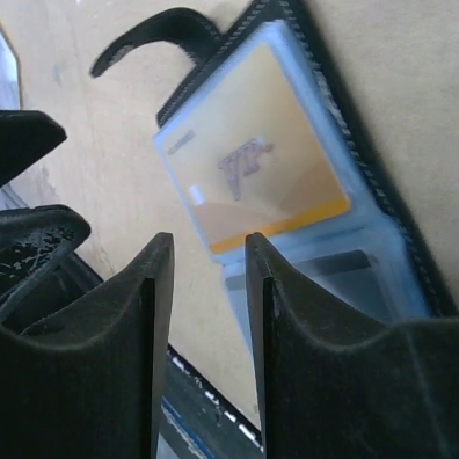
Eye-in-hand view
The white packet at (4, 62): how far in front of the fingers, along the direction the hand points? Give it in mm. Number only.

280

Could you work out how far sideways the hand needs to shift to line up with the white packet at (4, 62)? Give it in mm. Number only. Count left as positive.

194

